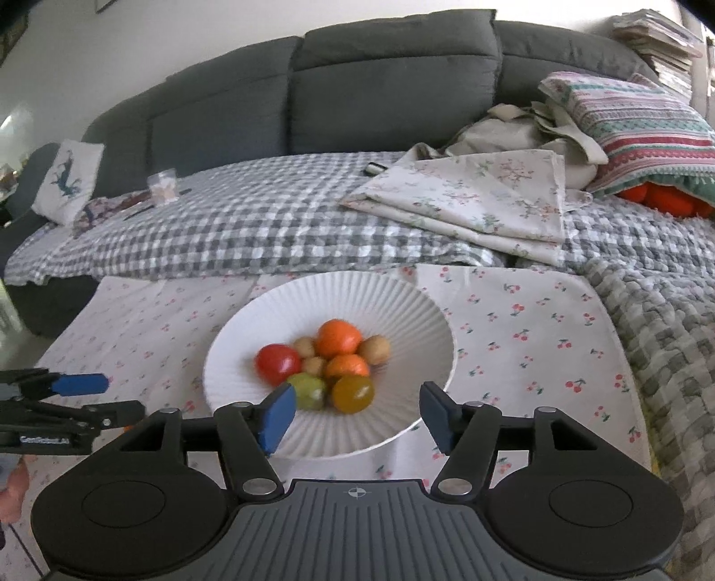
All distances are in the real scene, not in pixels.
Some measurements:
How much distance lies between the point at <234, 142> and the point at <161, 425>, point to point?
102.9 cm
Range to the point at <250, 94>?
83.6 cm
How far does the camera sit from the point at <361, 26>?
71.4 cm
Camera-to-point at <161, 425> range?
7.6 cm
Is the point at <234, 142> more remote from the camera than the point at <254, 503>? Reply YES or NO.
YES
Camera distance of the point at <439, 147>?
73.8 cm
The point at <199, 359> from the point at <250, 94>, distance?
89.0 cm
